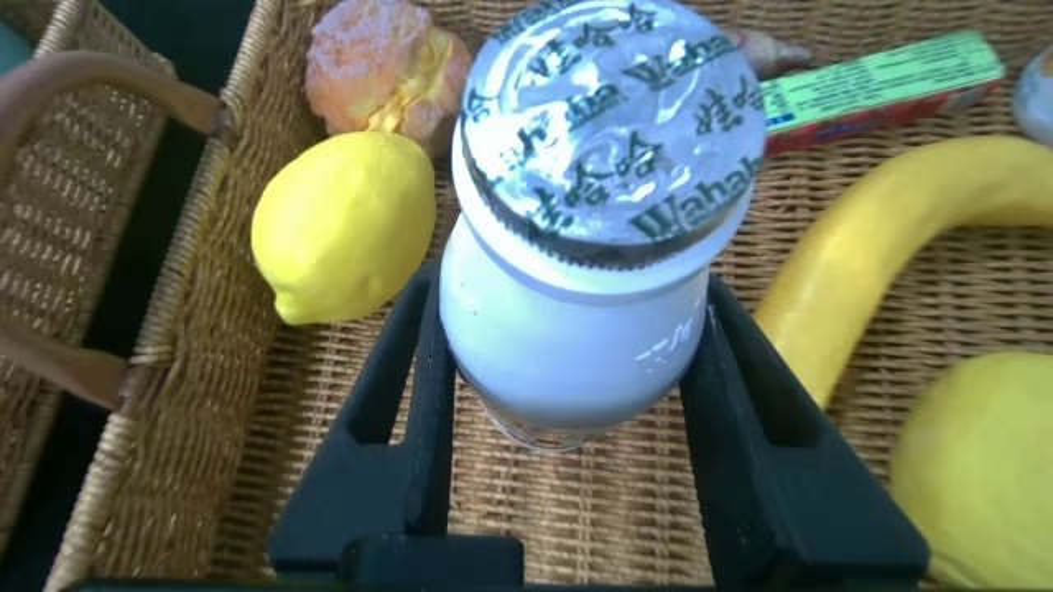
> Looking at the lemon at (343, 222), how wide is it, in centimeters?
About 7.0 cm
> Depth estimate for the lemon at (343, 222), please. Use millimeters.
About 193 mm
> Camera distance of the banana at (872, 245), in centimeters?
About 19.4 cm
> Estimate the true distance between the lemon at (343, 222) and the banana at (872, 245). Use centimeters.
About 19.3 cm
